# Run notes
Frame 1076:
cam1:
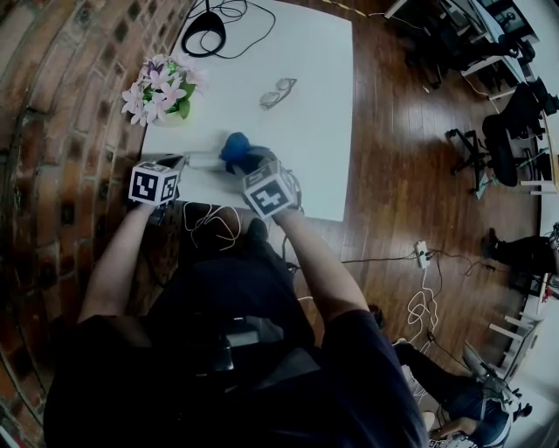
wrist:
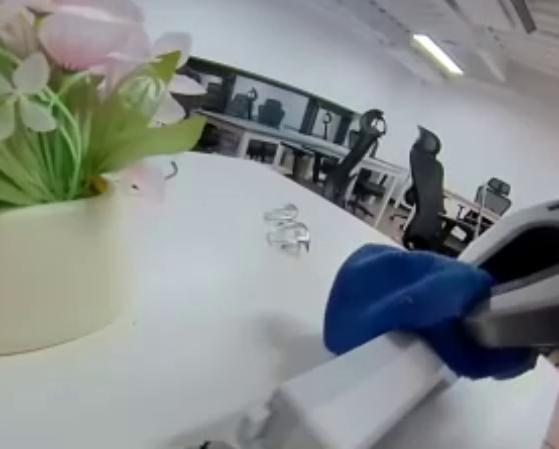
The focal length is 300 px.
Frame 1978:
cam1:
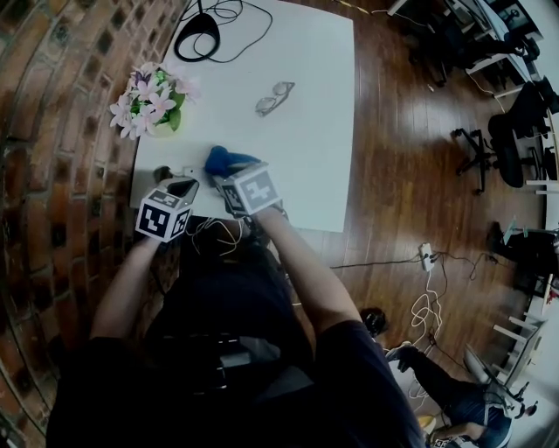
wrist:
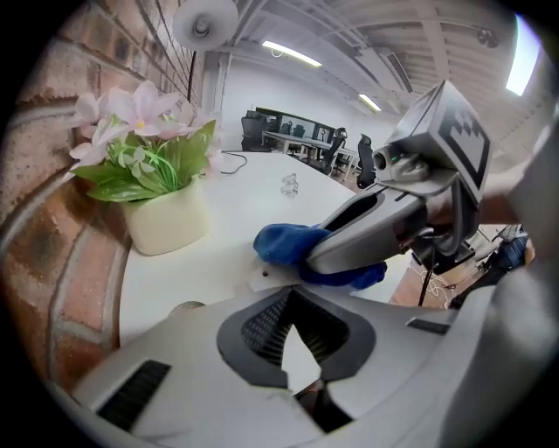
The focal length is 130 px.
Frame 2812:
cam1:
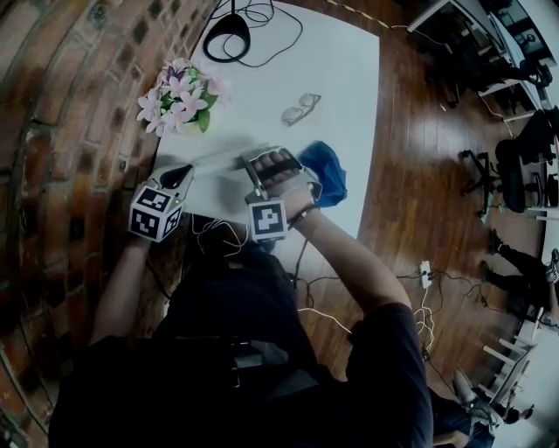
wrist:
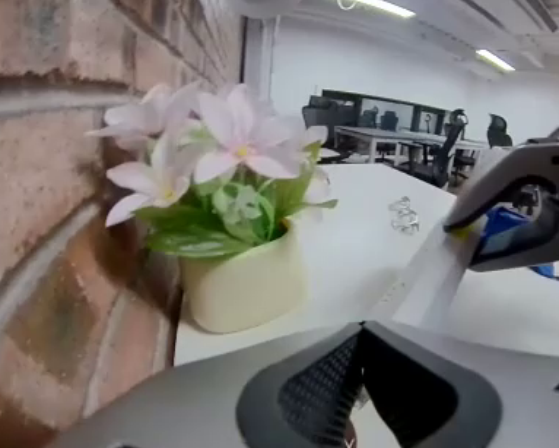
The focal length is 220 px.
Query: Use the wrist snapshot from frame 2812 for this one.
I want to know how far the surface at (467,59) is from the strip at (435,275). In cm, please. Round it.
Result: 553 centimetres
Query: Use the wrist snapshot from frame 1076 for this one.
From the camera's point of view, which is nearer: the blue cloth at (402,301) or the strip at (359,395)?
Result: the strip
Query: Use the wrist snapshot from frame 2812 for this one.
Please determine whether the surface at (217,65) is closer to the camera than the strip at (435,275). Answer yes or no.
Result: no
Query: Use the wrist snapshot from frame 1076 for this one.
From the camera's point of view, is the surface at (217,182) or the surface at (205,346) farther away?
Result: the surface at (217,182)
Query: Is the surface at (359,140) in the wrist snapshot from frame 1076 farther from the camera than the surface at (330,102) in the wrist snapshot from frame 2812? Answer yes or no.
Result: no
